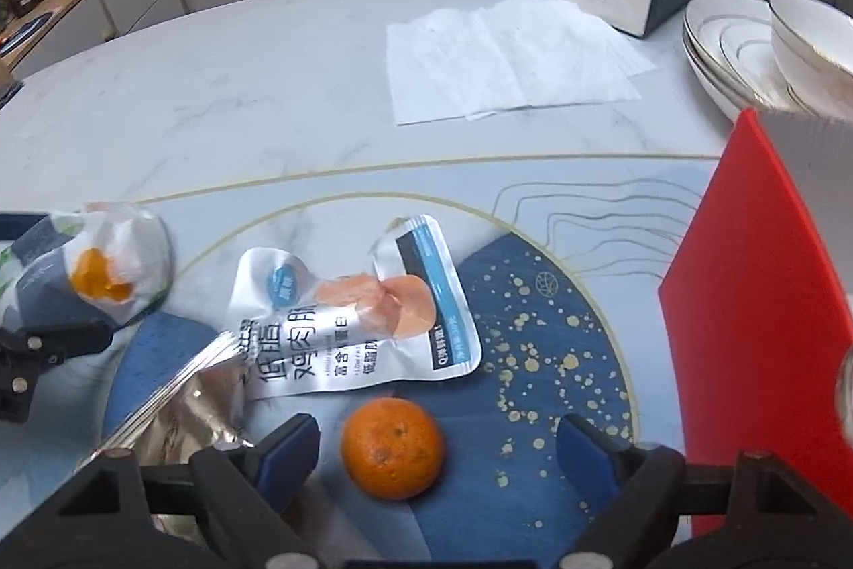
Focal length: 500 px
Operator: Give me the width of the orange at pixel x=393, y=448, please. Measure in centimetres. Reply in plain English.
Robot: The width of the orange at pixel x=393, y=448 is 4cm.
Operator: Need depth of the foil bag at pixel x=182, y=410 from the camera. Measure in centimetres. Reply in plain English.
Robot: The foil bag at pixel x=182, y=410 has a depth from the camera of 16cm.
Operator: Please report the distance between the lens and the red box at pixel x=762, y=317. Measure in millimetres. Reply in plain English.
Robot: Looking through the camera, the red box at pixel x=762, y=317 is about 128mm away.
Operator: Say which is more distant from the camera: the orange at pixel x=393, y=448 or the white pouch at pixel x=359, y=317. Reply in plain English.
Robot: Comparing the orange at pixel x=393, y=448 with the white pouch at pixel x=359, y=317, the object at greater depth is the white pouch.
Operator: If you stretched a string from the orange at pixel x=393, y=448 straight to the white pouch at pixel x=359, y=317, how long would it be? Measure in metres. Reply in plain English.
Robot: Going straight from the orange at pixel x=393, y=448 to the white pouch at pixel x=359, y=317 covers 0.06m.
